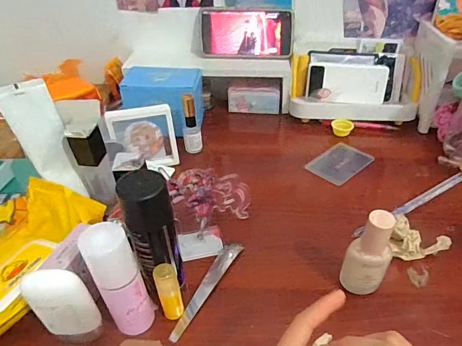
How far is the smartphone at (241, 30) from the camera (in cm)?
67.4
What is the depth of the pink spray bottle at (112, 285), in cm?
33.9
